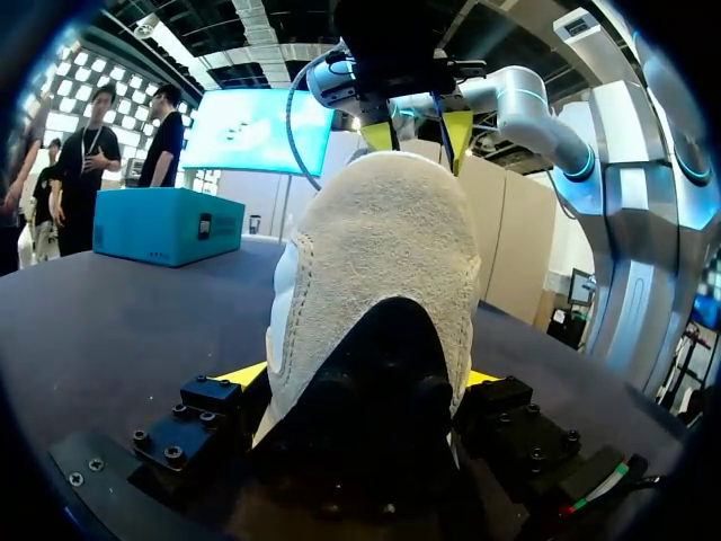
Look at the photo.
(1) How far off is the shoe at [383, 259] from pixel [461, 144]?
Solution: 104 millimetres
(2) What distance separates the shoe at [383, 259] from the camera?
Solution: 72 millimetres
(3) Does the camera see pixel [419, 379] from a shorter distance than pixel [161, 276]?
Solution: Yes
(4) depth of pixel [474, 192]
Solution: 2080 millimetres
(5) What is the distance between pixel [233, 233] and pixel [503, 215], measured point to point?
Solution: 2459 millimetres
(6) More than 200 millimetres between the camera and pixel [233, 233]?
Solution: Yes
